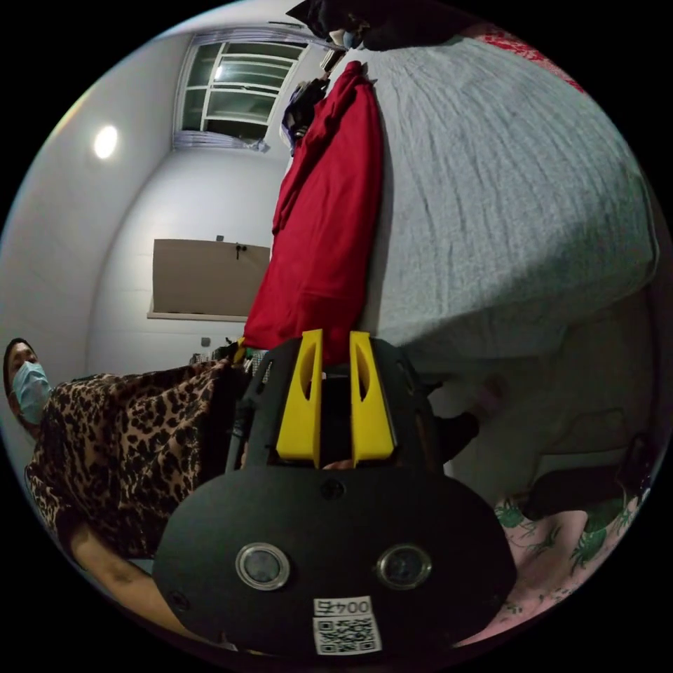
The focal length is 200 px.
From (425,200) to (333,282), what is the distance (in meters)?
0.093

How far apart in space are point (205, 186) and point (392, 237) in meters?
3.551

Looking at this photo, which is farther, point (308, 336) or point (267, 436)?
point (308, 336)

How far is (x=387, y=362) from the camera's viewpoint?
0.306ft

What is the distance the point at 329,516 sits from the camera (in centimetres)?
3.8

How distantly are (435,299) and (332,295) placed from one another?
83 mm

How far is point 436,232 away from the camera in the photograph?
0.095 m

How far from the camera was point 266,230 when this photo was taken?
2.372 metres

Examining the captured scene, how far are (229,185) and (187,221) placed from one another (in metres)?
0.876

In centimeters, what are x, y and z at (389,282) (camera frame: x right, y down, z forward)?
(3.8, -4.3, 13.6)

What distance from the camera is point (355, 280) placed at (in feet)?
0.513

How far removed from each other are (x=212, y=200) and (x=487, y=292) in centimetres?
339.7

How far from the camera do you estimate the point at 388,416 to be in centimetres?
7.1

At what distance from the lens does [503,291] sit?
6.6 cm

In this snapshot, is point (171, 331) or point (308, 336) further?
point (171, 331)

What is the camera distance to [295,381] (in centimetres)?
8.4

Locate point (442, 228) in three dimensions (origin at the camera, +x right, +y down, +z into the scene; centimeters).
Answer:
(6.0, -6.4, 9.2)

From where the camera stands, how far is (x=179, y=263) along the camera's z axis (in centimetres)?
153.8

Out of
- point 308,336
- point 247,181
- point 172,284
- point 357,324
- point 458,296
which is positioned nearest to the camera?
point 458,296

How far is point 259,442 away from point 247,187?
11.484 feet

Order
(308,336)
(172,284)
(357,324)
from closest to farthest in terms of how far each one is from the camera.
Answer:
(308,336) < (357,324) < (172,284)

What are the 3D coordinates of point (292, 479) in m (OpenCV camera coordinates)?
(-0.013, 0.039, 0.046)

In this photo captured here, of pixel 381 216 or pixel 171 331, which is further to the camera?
pixel 171 331
